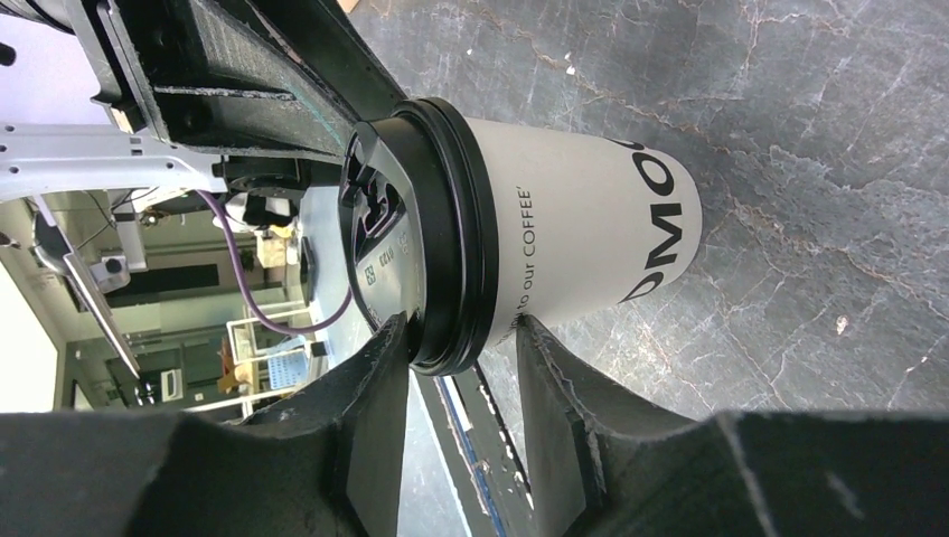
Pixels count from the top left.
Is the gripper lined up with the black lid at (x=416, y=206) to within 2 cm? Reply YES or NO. NO
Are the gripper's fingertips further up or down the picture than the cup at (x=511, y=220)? The gripper's fingertips are further down in the picture.
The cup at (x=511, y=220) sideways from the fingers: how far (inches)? Just about 0.5 in right.
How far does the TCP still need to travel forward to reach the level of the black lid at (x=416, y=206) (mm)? About 10 mm, forward only.
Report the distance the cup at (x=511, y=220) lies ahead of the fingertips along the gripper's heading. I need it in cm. Close to 1.3 cm.
